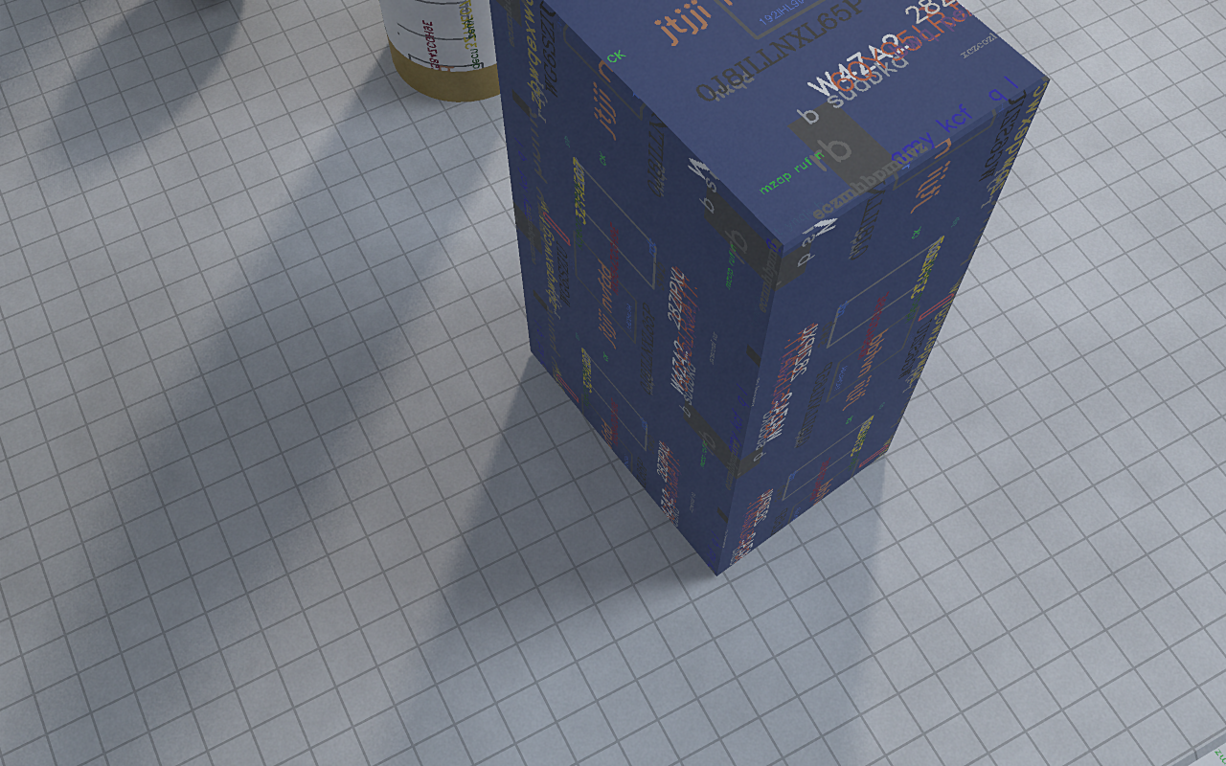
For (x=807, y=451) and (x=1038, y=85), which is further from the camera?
(x=807, y=451)

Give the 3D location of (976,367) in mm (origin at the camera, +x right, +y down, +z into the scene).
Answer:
(108, -5, 378)

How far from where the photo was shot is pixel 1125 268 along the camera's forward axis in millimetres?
395

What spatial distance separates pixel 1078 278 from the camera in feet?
1.289

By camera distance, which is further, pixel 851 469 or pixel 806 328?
pixel 851 469

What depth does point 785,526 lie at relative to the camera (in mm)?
354

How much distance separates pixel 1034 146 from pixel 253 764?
0.305 metres

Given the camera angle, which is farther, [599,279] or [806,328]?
[599,279]

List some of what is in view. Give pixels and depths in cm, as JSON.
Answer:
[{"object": "box", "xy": [749, 228], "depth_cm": 21.4}]

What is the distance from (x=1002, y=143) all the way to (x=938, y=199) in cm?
1.6

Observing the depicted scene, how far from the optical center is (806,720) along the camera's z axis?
12.92 inches

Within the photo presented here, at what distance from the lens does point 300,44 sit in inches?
17.30

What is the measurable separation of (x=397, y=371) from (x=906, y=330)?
0.159m

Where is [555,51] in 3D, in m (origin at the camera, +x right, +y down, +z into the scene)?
(-0.011, -0.063, 0.242)

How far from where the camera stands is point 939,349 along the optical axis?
0.381 metres

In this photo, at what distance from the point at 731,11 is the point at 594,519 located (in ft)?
0.536

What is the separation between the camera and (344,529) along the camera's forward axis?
1.160 ft

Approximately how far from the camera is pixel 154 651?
33.7cm
